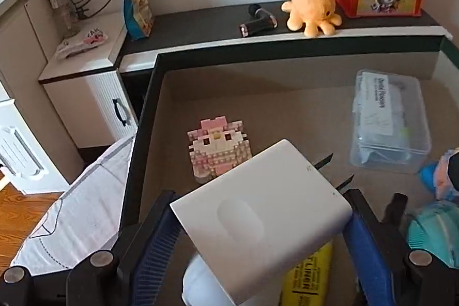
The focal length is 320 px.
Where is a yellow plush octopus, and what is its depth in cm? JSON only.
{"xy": [312, 10], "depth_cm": 97.9}
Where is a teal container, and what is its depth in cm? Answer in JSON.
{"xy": [450, 239], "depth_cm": 13.9}
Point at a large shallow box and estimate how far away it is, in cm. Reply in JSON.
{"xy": [146, 135], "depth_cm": 20.6}
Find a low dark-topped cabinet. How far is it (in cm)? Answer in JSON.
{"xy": [214, 20], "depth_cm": 112.0}
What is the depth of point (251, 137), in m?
0.26
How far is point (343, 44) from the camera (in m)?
0.28
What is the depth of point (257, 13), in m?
1.07
